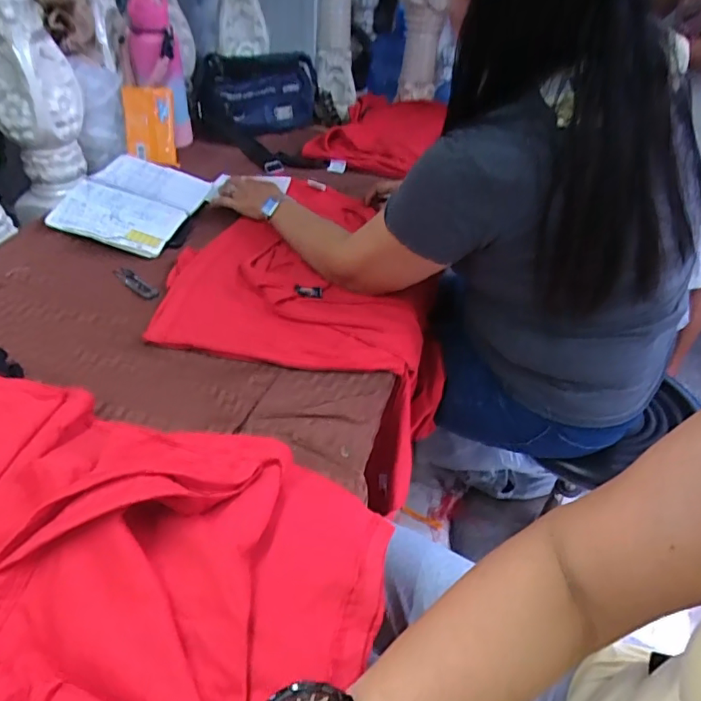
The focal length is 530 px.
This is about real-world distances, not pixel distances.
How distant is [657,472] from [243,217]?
76.8 cm

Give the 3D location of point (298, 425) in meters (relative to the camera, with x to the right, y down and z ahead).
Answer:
(-0.057, 0.082, 0.573)

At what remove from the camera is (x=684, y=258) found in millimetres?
625

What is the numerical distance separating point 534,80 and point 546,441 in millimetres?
473

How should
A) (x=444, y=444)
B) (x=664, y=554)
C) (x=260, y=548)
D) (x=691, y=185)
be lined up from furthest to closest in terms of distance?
(x=444, y=444) → (x=691, y=185) → (x=260, y=548) → (x=664, y=554)

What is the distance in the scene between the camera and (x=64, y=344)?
64.8 cm

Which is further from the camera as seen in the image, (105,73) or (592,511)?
(105,73)

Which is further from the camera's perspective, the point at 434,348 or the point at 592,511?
the point at 434,348

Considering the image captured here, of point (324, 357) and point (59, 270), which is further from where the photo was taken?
point (59, 270)

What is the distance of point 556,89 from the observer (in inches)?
20.21

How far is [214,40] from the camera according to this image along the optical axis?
126.6 centimetres

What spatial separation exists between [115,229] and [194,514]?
0.571 meters

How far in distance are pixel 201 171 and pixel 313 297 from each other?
0.586 m

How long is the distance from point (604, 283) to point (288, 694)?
1.731 ft

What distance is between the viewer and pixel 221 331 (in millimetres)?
668

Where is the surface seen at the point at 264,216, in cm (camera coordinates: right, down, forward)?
(-14.4, -22.5, 88.3)

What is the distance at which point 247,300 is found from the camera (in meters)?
0.721

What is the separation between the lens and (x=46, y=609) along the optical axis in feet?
1.211

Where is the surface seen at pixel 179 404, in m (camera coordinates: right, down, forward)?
(-0.189, 0.059, 0.582)

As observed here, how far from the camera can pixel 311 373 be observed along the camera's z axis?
0.643 metres

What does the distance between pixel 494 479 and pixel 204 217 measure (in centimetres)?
80.8

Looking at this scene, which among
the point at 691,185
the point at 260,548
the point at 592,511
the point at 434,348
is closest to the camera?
the point at 592,511

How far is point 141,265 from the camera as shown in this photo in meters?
0.802
